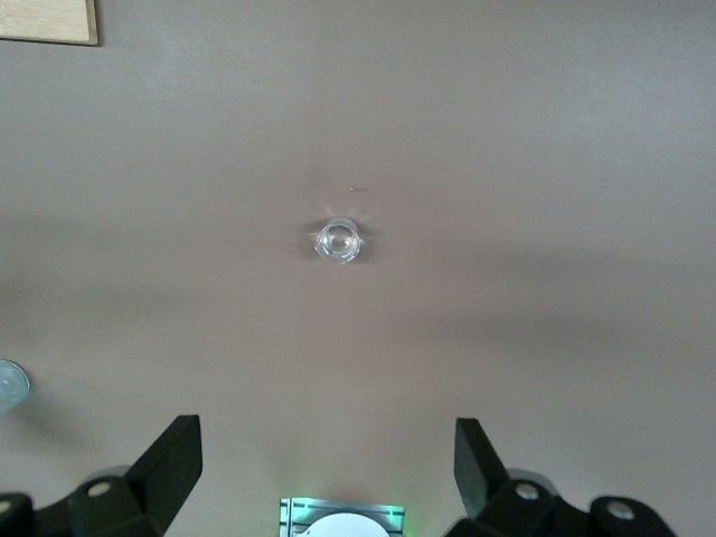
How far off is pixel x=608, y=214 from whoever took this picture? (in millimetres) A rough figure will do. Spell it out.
Five hundred thirty-six millimetres

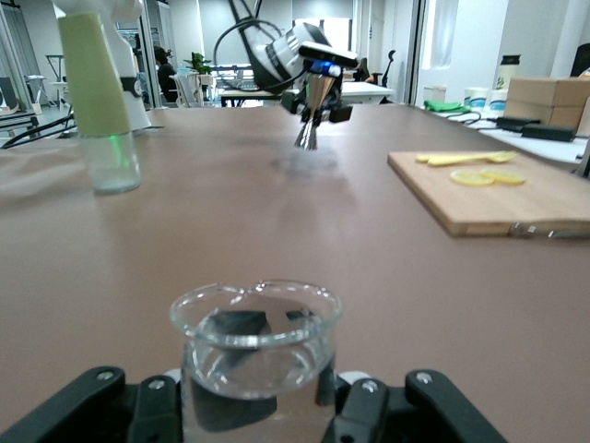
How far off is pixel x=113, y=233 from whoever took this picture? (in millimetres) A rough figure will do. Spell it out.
Three hundred ninety-six millimetres

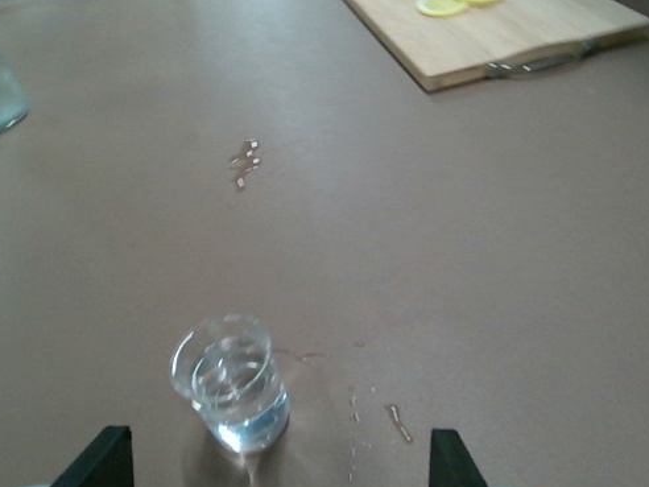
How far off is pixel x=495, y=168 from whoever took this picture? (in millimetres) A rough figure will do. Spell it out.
Four hundred two millimetres

